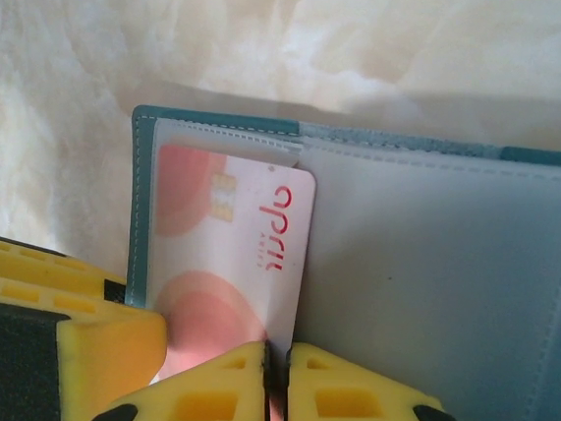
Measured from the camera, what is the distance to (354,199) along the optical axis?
0.082 m

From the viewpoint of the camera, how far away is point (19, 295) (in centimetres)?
8.9

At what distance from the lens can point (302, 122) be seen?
3.78 inches

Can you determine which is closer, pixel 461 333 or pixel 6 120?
pixel 461 333

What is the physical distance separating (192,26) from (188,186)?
0.051 meters

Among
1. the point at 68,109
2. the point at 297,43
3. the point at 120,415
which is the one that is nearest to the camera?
the point at 120,415

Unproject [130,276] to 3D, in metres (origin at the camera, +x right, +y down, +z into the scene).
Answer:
(-0.051, 0.022, 0.129)

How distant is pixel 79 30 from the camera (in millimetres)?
154

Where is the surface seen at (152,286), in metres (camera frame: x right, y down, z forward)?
(-0.040, 0.024, 0.119)

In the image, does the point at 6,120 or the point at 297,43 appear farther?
the point at 6,120

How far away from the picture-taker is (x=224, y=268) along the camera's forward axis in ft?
0.321

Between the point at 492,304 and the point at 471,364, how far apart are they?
0.039 feet

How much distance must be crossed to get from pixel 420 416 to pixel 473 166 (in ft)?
0.142

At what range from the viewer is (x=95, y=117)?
0.151 meters

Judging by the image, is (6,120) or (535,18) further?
(6,120)

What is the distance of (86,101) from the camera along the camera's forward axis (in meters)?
0.154

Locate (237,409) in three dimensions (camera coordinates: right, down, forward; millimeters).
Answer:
(-7, 33, 63)

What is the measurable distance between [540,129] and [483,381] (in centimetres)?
4.6

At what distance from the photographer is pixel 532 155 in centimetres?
6.9

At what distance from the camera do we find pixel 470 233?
0.230 feet

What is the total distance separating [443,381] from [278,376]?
0.037 meters

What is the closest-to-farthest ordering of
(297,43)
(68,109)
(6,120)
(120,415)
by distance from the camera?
(120,415)
(297,43)
(68,109)
(6,120)

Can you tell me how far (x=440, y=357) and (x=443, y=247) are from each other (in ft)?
0.069
